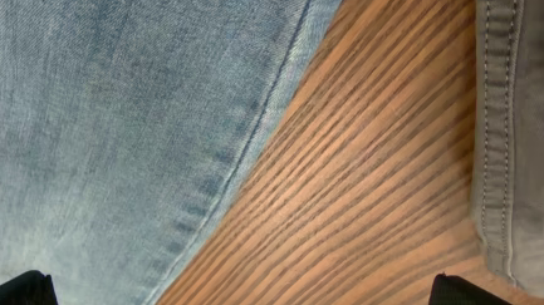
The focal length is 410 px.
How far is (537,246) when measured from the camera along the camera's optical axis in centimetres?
16.3

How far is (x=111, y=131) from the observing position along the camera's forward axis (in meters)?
0.16

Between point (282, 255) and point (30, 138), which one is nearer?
point (30, 138)

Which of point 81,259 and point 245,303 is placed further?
point 245,303

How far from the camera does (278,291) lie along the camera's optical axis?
0.779 feet

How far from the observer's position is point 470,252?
0.21m

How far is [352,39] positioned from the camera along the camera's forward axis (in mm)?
136

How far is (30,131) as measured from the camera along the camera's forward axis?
16.0cm

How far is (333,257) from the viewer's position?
216mm

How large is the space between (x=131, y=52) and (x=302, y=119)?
0.221 ft

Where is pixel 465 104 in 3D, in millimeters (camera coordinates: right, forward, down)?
(71, 154, -18)

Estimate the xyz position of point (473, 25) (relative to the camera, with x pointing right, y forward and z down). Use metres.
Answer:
(0.064, 0.134, -0.041)

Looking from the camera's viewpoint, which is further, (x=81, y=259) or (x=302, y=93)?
(x=81, y=259)

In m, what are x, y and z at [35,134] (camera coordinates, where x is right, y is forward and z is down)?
(-0.098, 0.161, -0.007)

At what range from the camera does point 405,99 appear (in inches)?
6.01

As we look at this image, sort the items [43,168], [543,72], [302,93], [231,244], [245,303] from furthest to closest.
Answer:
1. [245,303]
2. [231,244]
3. [43,168]
4. [302,93]
5. [543,72]

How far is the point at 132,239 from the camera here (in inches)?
8.05

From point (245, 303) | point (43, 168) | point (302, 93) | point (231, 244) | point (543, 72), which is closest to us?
point (543, 72)

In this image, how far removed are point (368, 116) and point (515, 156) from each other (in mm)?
49

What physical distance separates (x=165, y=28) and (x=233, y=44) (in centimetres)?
2.3

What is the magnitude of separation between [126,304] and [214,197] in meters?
0.12

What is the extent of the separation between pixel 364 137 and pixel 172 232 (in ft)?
0.34

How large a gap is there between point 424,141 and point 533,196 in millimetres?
41
